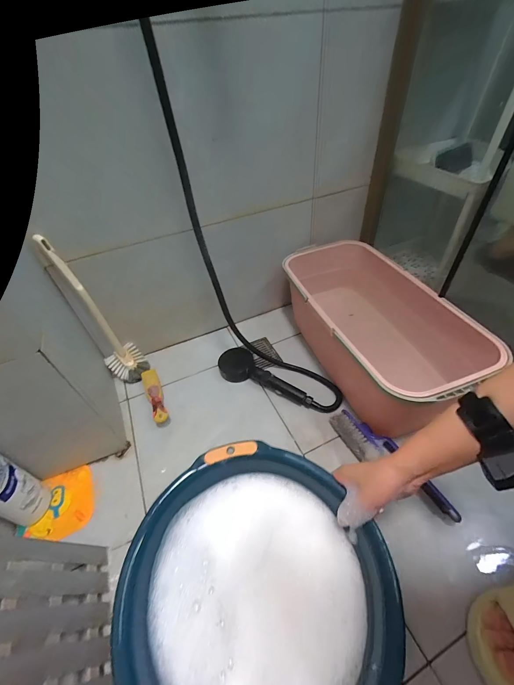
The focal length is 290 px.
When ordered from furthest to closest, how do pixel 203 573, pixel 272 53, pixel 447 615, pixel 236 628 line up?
1. pixel 272 53
2. pixel 447 615
3. pixel 203 573
4. pixel 236 628

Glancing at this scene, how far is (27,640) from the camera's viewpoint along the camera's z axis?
315 millimetres

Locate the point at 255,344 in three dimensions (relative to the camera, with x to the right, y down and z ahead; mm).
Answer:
(-3, 7, 813)

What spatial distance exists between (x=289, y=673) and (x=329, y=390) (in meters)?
0.45

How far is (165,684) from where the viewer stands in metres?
0.32

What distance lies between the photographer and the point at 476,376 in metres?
0.44

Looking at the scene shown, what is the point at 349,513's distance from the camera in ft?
1.23

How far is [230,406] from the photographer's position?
26.58 inches

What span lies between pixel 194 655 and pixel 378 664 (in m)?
0.20

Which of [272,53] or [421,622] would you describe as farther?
[272,53]

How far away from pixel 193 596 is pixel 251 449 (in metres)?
0.20

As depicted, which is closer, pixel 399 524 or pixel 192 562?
pixel 192 562

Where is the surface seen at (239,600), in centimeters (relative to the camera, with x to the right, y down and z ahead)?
(-2.2, 33.2, 37.1)

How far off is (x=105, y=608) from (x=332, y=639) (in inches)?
12.49

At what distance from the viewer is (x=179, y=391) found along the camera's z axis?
0.70m

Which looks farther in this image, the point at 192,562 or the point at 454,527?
the point at 454,527

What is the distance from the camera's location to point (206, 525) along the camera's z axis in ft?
1.40

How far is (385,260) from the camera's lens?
712 mm

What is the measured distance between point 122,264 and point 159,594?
624 mm

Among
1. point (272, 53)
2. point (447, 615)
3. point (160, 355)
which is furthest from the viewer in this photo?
point (160, 355)

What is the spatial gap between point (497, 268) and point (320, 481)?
0.52 metres

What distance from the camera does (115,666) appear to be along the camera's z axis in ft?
0.98

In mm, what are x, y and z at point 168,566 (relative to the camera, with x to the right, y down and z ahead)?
(-120, 305, 393)
